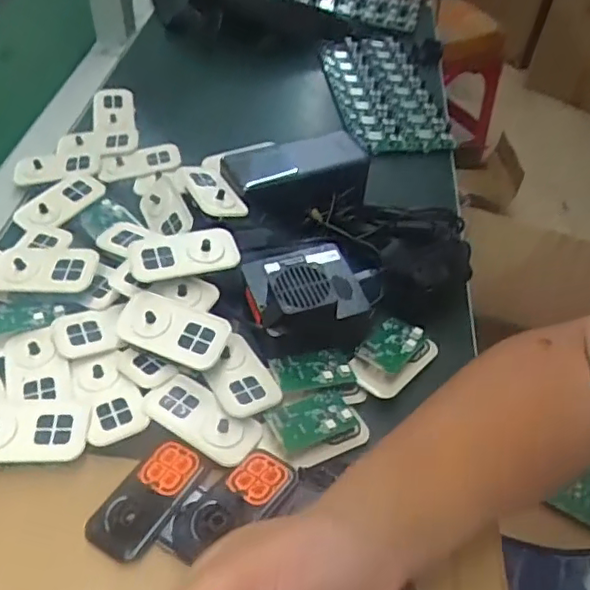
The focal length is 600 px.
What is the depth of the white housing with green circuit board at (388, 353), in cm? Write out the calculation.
Endpoints: (359, 386), (420, 327)
True size: about 6.1 cm
Apparent size = sqrt((420 - 359)^2 + (386 - 327)^2) = 85 px
Distance = focal length * true size / apparent size = 600 * 6.1 / 85 = 43.1 cm
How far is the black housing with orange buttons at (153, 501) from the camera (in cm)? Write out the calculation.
Endpoints: (192, 448), (102, 551)
True size: about 8.0 cm
Apparent size = sqrt((192 - 102)^2 + (551 - 448)^2) = 137 px
Distance = focal length * true size / apparent size = 600 * 8.0 / 137 = 35.0 cm
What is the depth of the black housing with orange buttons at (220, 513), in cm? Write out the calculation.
Endpoints: (168, 548), (286, 464)
True size: about 8.3 cm
Apparent size = sqrt((286 - 168)^2 + (548 - 464)^2) = 145 px
Distance = focal length * true size / apparent size = 600 * 8.3 / 145 = 34.3 cm
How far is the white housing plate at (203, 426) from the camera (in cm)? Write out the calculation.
Endpoints: (152, 389), (249, 453)
True size: about 7.4 cm
Apparent size = sqrt((249 - 152)^2 + (453 - 389)^2) = 116 px
Distance = focal length * true size / apparent size = 600 * 7.4 / 116 = 38.3 cm
